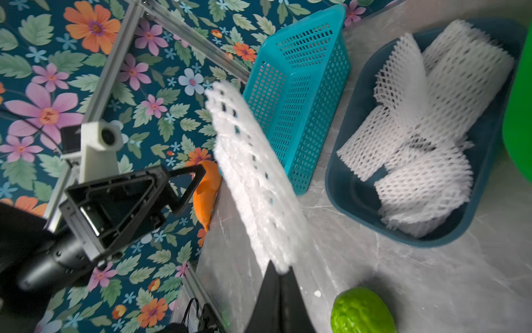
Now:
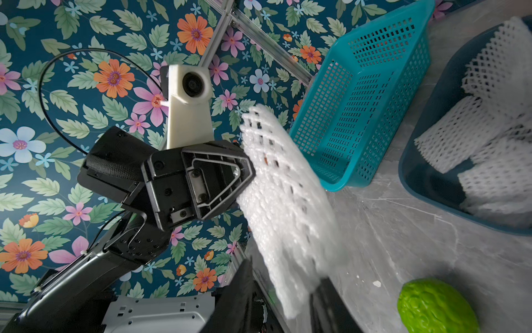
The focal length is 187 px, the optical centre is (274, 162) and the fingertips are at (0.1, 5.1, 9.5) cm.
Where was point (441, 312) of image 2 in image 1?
[364, 327]
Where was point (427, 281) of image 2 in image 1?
[354, 294]
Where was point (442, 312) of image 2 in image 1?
[365, 327]
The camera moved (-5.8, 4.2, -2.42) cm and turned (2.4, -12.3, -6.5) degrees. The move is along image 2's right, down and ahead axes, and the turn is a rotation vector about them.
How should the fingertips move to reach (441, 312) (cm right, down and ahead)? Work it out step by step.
Same point in image 1: (364, 327)
Lens distortion: small
With the camera's turn undone = (364, 327) rotated by (-2.4, 12.3, 6.5) degrees = (401, 379)
Disparity in y = 379 - 312 = 67 px
Pixels from centre = 379 - 162 = 217 px
Depth = (focal length · move down - pixels from centre · move ahead) / disparity = (187 · 4.2 - 217 · (-2.42)) / 67 = (785.4 - (-525.14)) / 67 = 1310.54 / 67 = 19.6 cm
Right of the camera ≈ 17.6 cm
Down from the camera ≈ 14.8 cm
From the fingertips = (right, down, depth) - fingertips = (17.6, 14.8, 19.6) - (0.1, 5.1, 9.5) = (17.5, 9.7, 10.1) cm
If I closed now, would that point be between the fingertips? no
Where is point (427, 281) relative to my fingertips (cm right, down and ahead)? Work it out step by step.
Same point in image 1: (354, 294)
Lens distortion: small
With the camera's turn undone = (354, 294) rotated by (-2.4, 12.3, 6.5) degrees = (392, 335)
Disparity in y = 335 - 281 = 54 px
Pixels from centre = 335 - 162 = 173 px
Depth = (focal length · move down - pixels from centre · move ahead) / disparity = (187 · 4.2 - 173 · (-2.42)) / 54 = (785.4 - (-418.66)) / 54 = 1204.06 / 54 = 22.3 cm
Right of the camera ≈ 18.4 cm
Down from the camera ≈ 13.4 cm
From the fingertips = (right, down, depth) - fingertips = (18.4, 13.4, 22.3) - (0.1, 5.1, 9.5) = (18.3, 8.3, 12.8) cm
If I closed now, would that point be between the fingertips? no
